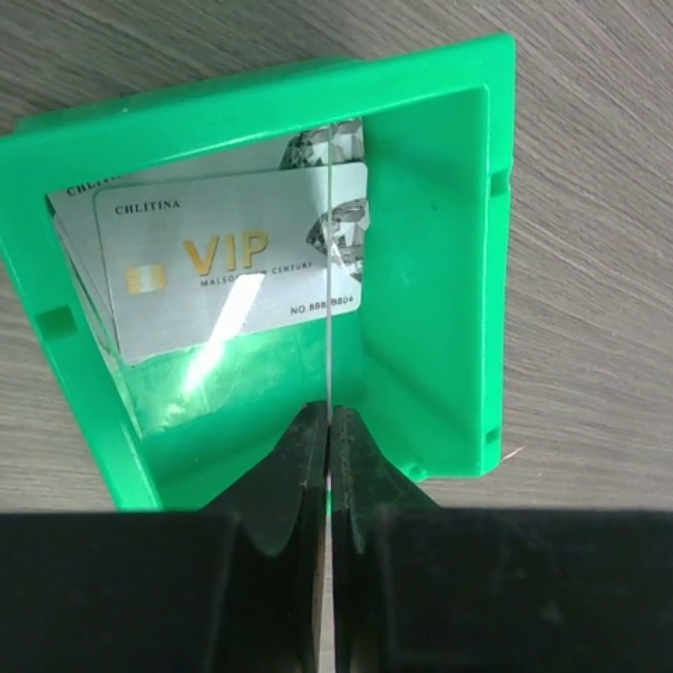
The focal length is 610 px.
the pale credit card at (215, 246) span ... 3.3 inches
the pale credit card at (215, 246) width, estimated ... 2.0 inches
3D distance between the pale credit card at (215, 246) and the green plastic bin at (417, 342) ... 3.1 inches
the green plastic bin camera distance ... 8.6 inches
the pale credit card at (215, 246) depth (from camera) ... 7.3 inches
